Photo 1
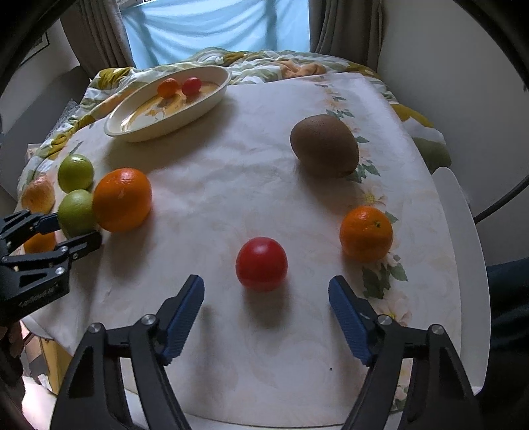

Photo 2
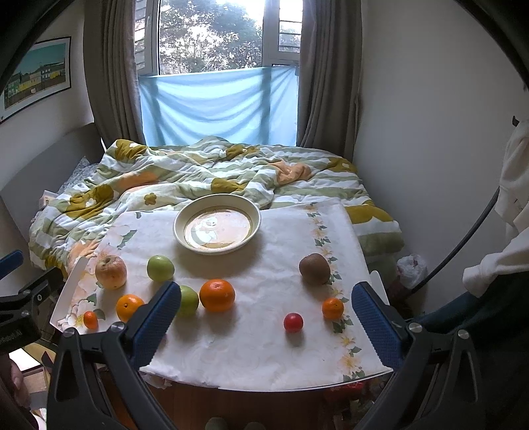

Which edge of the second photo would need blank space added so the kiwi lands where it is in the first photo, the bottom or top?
bottom
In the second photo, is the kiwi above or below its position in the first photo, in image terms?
below
